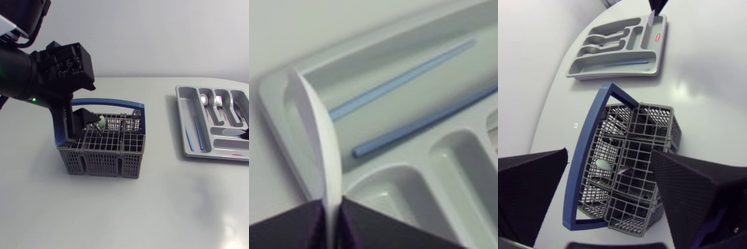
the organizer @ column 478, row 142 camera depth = 258 mm
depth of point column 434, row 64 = 330 mm
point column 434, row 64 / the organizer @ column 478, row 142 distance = 98 mm
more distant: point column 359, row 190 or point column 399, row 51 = Point column 399, row 51
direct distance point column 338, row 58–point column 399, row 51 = 63 mm
